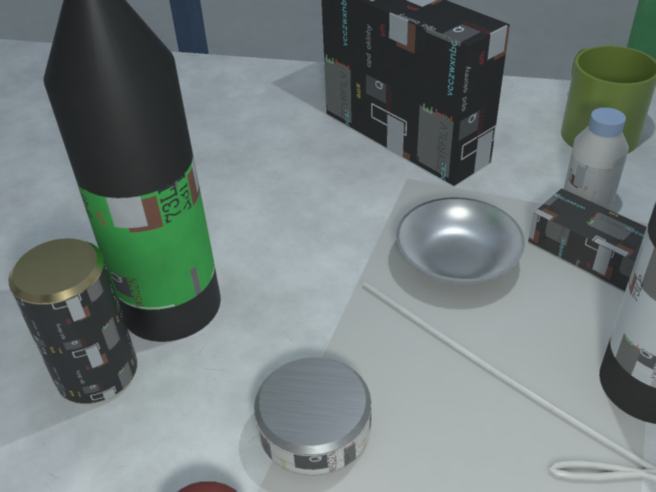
**What's the range from the camera to the mug near (609,93)? I need it in m. Return JSON.**
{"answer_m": 0.745}

**What's the range from the camera to the box near (416,79)? I need it in m. Return JSON.**
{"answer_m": 0.729}

**What's the range from the camera to the bowl near (460,241)? I need it in m. Return JSON.**
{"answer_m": 0.694}

**What's the range from the camera to the can near (313,416)? I need it in m. Return JSON.**
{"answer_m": 0.517}

**What's the range from the camera to point (615,270)? I need it in m. Return JSON.**
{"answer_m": 0.638}

**What's the range from the camera to point (439,111)? I need it in m. Return JSON.**
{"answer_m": 0.726}

